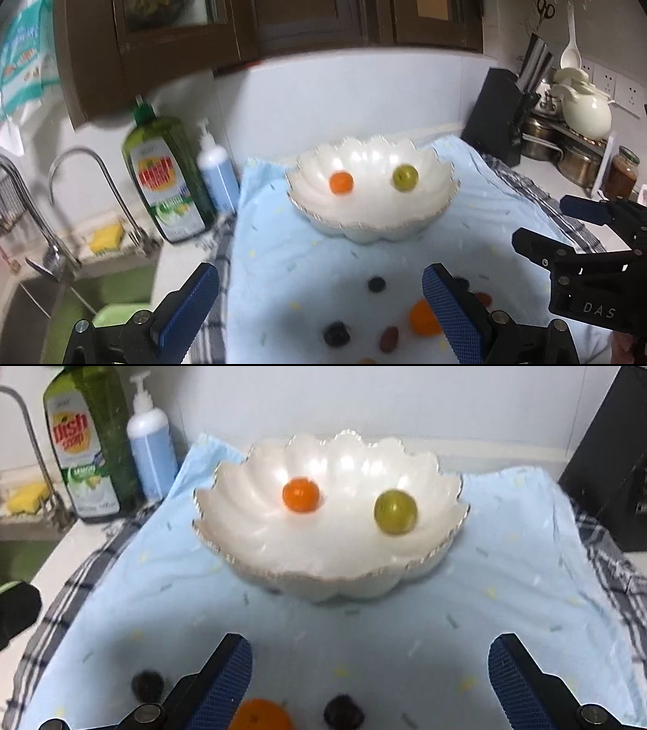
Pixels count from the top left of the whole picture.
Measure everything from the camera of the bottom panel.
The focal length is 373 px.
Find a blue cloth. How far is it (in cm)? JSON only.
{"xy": [516, 578], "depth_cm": 36.9}
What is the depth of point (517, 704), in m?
0.088
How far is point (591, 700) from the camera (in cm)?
24.5
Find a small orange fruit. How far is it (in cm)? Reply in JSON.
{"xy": [301, 494], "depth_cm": 43.0}
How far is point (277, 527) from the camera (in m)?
0.418
